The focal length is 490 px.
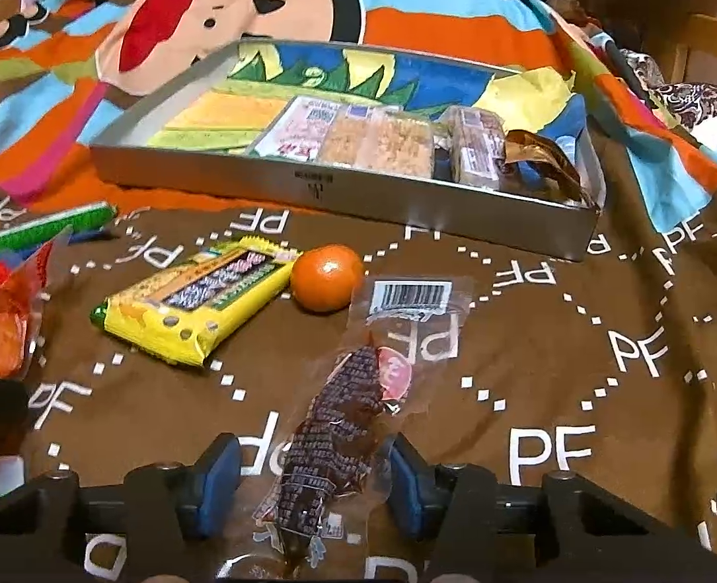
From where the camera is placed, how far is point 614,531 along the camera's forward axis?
0.232 ft

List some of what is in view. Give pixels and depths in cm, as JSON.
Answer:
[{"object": "mandarin", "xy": [326, 277], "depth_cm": 21.3}, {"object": "silver tin tray", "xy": [305, 195], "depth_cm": 29.6}, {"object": "yellow cracker pack", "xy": [199, 293], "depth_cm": 19.8}, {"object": "dark dried snack", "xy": [344, 419], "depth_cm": 13.9}]

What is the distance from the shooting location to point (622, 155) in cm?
34.4

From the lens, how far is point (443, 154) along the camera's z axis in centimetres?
34.0

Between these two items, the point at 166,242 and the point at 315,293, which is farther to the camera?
the point at 166,242

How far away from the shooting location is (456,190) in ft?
0.863

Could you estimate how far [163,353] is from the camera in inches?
6.86

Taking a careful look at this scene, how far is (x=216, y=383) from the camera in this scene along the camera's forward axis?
0.582 feet

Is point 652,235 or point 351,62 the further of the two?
point 351,62

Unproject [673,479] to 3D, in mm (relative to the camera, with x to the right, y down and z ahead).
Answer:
(110, 61, 135)

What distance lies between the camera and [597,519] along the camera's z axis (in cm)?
7.5

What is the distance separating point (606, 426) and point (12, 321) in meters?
0.231

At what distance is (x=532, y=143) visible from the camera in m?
0.299

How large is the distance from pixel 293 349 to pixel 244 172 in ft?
0.485

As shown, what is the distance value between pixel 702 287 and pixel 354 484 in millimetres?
210

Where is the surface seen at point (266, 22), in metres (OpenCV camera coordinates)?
(-0.100, -0.320, 0.514)

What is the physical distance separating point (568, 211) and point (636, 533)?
214mm

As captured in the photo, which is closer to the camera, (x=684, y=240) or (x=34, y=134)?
(x=684, y=240)
